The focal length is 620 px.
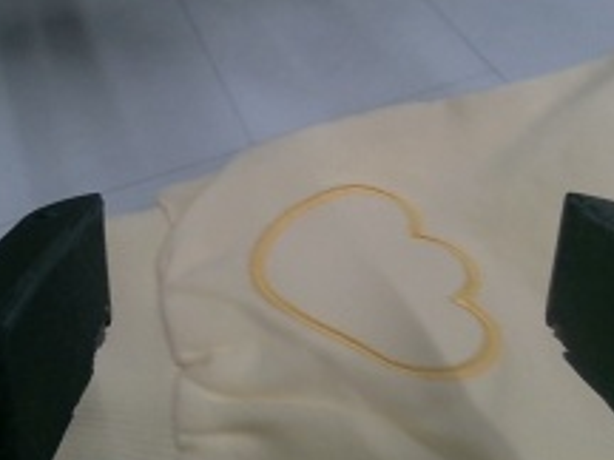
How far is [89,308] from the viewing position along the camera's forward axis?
0.089m

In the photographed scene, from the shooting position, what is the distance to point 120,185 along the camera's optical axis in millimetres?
198

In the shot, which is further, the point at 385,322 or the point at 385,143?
the point at 385,143

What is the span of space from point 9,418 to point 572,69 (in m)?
0.192

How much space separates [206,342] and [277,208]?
0.045 meters

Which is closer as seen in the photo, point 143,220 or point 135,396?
point 135,396

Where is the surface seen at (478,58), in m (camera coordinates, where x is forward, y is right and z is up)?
(0.230, 0.064, 0.064)

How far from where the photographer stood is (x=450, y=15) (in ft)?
0.805

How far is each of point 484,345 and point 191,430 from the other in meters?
0.068

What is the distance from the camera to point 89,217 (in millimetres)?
90

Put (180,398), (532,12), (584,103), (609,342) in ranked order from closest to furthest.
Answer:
(609,342), (180,398), (584,103), (532,12)

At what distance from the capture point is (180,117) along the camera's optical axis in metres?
0.216

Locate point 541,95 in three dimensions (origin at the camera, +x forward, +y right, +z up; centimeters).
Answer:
(19.6, 7.3, 4.3)

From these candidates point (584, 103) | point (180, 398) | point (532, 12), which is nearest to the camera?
point (180, 398)

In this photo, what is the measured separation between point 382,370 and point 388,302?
0.067 ft

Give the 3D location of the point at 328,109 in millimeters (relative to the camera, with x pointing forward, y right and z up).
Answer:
(216, 7, 43)

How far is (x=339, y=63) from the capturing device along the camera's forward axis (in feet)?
0.755

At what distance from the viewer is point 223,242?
153mm

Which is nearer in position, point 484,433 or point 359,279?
point 484,433

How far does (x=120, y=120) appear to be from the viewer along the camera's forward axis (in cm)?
21.6

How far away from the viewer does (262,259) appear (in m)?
0.151

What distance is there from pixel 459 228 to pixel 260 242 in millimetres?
56

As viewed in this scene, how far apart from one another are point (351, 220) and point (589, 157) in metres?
0.071
